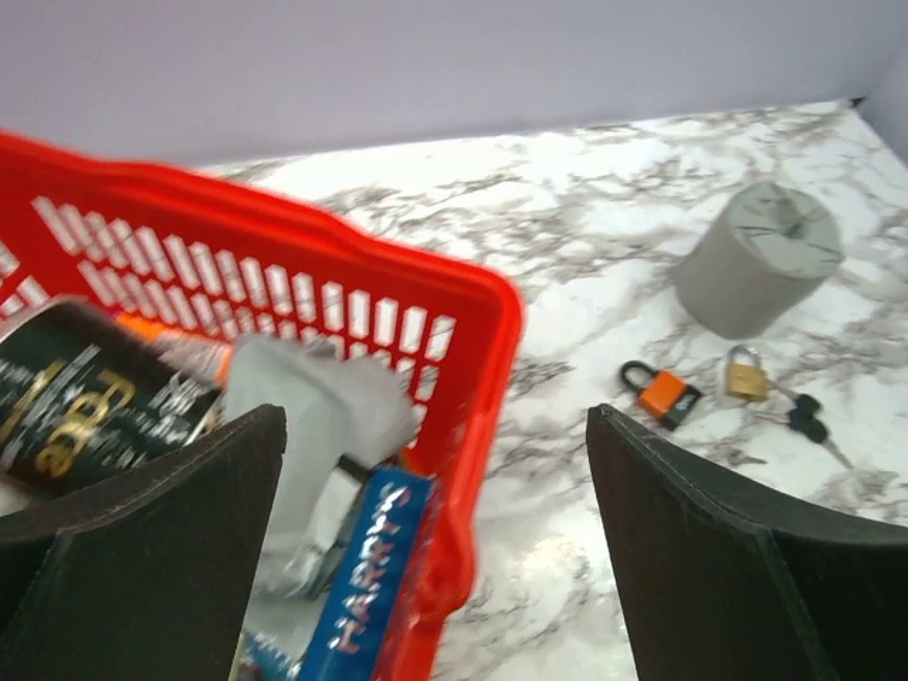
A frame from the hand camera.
Input: To push the orange padlock away from the gripper, which side of it should your hand go on, right or left, as seen from the camera?
(A) left (B) right
Output: (A) left
Input: If the gripper's shell got scuffed by the orange padlock, which side, left or right in the camera's view, would the scuff most likely be on?
(A) right (B) left
Output: (A) right
